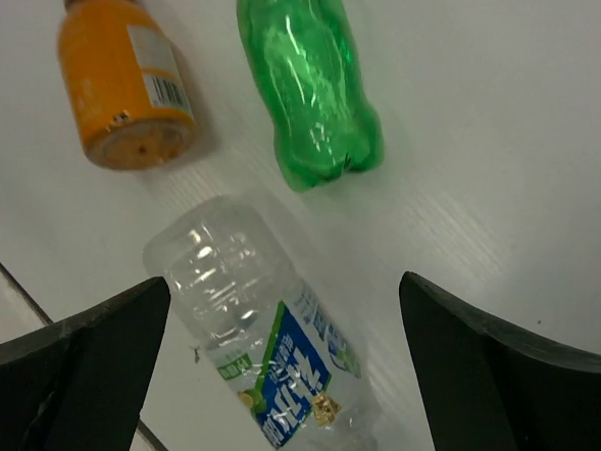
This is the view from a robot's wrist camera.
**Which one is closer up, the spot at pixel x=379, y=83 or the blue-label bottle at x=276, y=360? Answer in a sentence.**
The spot at pixel x=379, y=83 and the blue-label bottle at x=276, y=360 differ in depth, and the closer of them is the blue-label bottle at x=276, y=360.

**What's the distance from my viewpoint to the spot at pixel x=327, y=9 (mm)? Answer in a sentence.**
In this image, the depth of the spot at pixel x=327, y=9 is roughly 223mm.

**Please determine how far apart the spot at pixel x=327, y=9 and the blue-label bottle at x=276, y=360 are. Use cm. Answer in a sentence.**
The actual distance between the spot at pixel x=327, y=9 and the blue-label bottle at x=276, y=360 is close to 19.6cm.

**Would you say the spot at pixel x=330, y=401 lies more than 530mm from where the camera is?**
no

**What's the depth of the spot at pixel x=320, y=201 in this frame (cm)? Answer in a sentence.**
In this image, the depth of the spot at pixel x=320, y=201 is roughly 27.5cm.

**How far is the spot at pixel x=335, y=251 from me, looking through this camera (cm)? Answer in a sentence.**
From the lens, the spot at pixel x=335, y=251 is about 27.7cm away.

